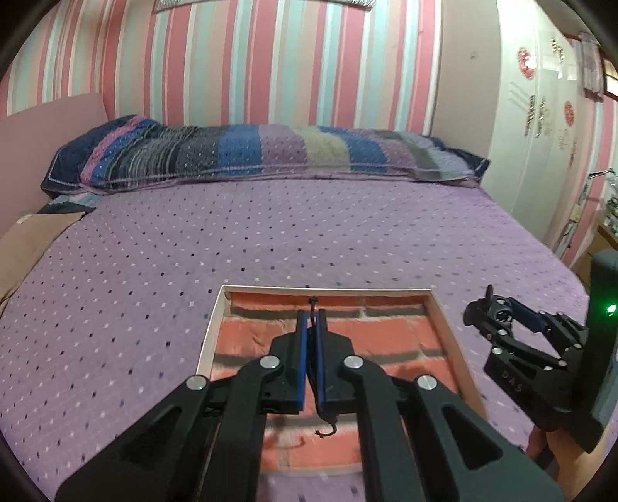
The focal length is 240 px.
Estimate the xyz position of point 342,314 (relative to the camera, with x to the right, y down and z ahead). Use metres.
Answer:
(0.049, 0.090, 0.342)

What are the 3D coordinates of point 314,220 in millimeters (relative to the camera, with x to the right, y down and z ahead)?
(14, -80, 571)

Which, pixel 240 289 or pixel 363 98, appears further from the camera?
pixel 363 98

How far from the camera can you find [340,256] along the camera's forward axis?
0.458 meters

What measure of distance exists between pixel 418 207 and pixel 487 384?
59.0cm

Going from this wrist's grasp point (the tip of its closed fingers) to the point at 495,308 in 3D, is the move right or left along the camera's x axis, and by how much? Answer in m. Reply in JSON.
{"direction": "right", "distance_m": 0.176}

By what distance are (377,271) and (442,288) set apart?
13.5 centimetres

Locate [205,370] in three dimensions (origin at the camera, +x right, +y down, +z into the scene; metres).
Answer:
(-0.120, 0.134, 0.231)

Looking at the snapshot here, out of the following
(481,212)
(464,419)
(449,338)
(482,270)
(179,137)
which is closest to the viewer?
(464,419)

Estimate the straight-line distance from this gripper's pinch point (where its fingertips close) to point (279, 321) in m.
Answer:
0.203

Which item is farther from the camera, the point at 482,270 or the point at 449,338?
the point at 482,270

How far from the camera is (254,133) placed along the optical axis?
2.986 ft

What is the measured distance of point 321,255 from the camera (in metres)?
0.455

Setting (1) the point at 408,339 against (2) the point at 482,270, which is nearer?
(1) the point at 408,339

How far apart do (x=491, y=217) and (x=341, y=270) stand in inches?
29.76

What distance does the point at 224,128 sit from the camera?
3.488ft

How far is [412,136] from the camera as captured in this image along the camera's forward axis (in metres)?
1.208

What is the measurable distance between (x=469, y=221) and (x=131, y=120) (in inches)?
67.66

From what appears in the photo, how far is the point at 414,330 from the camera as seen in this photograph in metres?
0.322

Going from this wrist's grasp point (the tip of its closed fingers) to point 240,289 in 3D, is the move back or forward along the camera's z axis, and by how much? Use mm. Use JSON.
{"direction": "forward", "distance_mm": 198}

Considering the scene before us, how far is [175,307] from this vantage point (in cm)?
32.2

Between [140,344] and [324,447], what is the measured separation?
0.904 feet

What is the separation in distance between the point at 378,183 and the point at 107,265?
2.948ft

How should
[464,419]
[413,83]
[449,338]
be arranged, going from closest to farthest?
[464,419] < [449,338] < [413,83]

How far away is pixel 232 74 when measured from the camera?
40.84 inches

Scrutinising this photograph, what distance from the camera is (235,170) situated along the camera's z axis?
76.6 centimetres

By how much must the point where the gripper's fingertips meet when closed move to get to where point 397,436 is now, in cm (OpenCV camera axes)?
(2.0, 0.6, -9.2)
